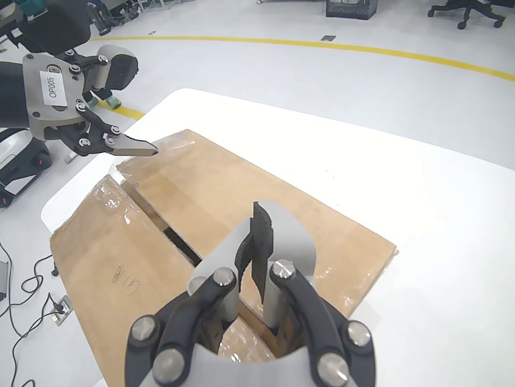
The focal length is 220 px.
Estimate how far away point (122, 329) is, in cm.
18.3
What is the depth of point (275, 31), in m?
2.24
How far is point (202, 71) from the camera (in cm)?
208.0
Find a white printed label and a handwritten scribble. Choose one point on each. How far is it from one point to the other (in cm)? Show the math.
White printed label: pixel (52, 89), depth ≈ 18.6 cm
Handwritten scribble: pixel (125, 277), depth ≈ 20.6 cm
Difference across the image ≈ 18.6 cm
Depth difference = 20.6 - 18.6 = 2.0 cm
Straight-line distance = √(difference across the image² + depth difference²) = √(18.6² + 2.0²) = 18.7 cm
